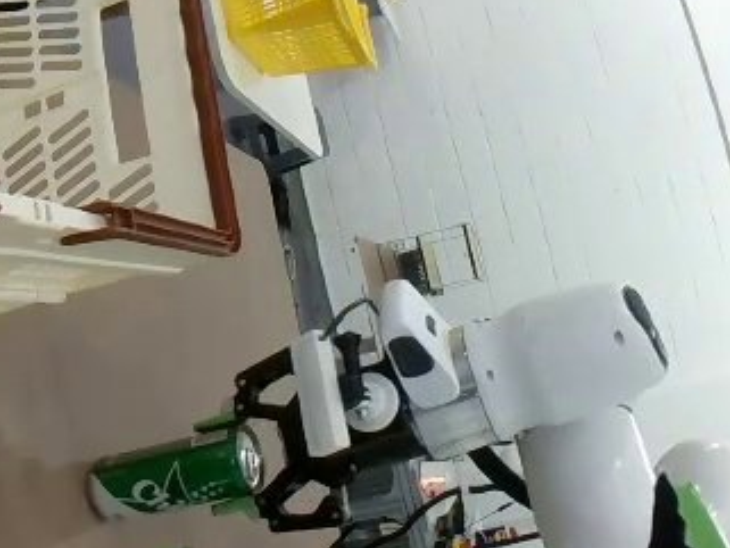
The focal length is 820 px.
Question: Next: the point at x=592, y=26 or the point at x=212, y=362, which is closer to the camera?
Answer: The point at x=212, y=362.

Question: Determine whether the point at x=189, y=362 is positioned at a distance of less than 39cm from the camera. Write 1 for yes and 0 for no.
Answer: 0

Question: which is nearer, the point at x=476, y=221 or the point at x=108, y=330
Answer: The point at x=108, y=330.

Question: Depth reading at the point at x=722, y=10 (cm)?
Answer: Approximately 372.1cm.

